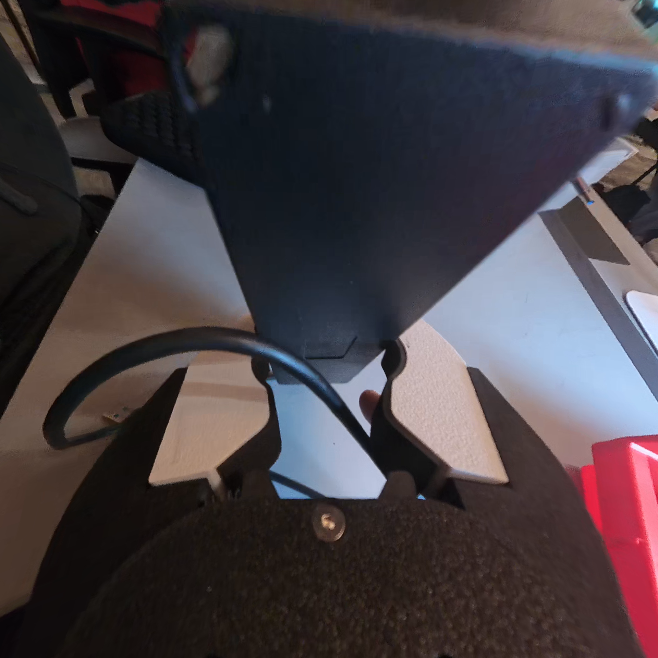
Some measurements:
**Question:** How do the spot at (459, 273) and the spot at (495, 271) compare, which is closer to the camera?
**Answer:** The spot at (459, 273).

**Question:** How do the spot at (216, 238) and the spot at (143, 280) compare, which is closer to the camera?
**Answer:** The spot at (143, 280).

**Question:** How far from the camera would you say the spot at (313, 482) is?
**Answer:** 18.2 cm.

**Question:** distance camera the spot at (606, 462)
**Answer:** 19.9 cm.

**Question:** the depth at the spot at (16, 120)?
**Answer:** 19.9 cm.

